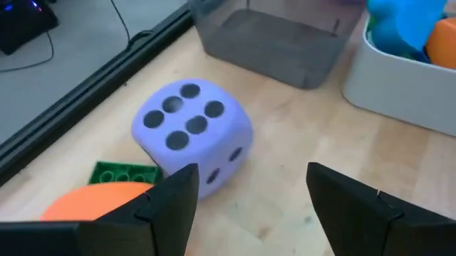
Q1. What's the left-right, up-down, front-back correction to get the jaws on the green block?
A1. Left: 106 millimeters; down: 54 millimeters; forward: 89 millimeters

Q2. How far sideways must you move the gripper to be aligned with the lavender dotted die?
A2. Left: 39 millimeters

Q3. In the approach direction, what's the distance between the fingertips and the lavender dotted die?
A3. Approximately 67 millimeters

